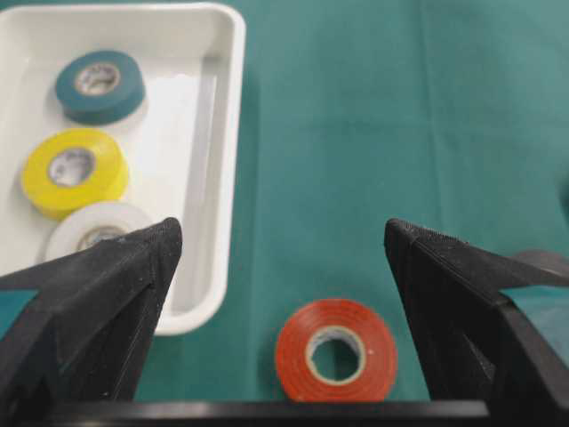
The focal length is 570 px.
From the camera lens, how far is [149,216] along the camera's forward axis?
0.406 m

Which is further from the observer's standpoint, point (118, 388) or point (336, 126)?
point (336, 126)

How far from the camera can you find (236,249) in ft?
1.335

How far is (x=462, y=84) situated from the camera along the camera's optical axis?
1.588 ft

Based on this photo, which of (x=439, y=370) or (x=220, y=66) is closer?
(x=439, y=370)

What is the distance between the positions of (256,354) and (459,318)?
0.268 meters

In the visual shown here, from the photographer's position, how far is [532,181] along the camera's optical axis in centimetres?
43.1

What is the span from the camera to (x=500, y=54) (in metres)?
0.500

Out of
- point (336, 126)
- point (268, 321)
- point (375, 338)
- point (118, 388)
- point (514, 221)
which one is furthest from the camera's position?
point (336, 126)

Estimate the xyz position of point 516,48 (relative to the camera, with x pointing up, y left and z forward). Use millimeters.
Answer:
(144, -216, 504)

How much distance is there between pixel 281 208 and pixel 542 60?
0.904 ft

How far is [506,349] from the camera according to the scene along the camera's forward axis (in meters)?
0.095

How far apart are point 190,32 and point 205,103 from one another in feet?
0.225

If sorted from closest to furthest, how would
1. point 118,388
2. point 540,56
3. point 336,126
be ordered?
point 118,388 < point 336,126 < point 540,56

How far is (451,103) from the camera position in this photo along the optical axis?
0.474m

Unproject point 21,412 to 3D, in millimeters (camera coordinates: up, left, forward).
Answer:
(-30, 38, 84)

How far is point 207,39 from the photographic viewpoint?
498 mm

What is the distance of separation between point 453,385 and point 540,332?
3.9cm

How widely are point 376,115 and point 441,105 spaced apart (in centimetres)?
5.6

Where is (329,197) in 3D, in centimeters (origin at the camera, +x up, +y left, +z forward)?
(0.9, -4.0, 42.8)

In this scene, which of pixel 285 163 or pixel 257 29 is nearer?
pixel 285 163

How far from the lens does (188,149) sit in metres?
0.454

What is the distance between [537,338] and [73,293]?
78mm
